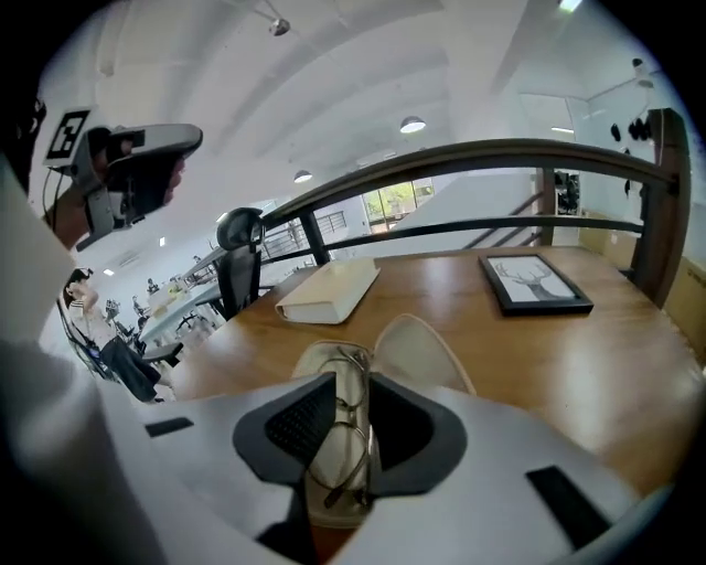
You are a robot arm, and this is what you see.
Q: Which is closer to the camera if you compare the point at (252,173) and the point at (261,305)? Use a full sentence.
A: The nearer to the camera, of the point at (252,173) and the point at (261,305), is the point at (261,305).
Q: How far is the point at (217,291) from where the picture was taken in cm? Tell me briefly.
A: The depth at the point at (217,291) is 112.8 centimetres.
Q: Note to self: check how much farther the point at (226,172) is from the camera than the point at (234,360). (in cm) Use a full sentence.
A: Compared with the point at (234,360), the point at (226,172) is farther from the lens by 322.3 centimetres.
